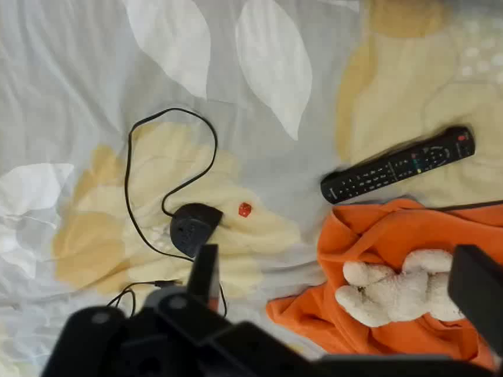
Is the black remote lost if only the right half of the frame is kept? no
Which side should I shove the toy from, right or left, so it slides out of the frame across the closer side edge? left
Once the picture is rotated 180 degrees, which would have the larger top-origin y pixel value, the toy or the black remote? the black remote
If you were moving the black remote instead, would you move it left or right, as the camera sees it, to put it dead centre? left
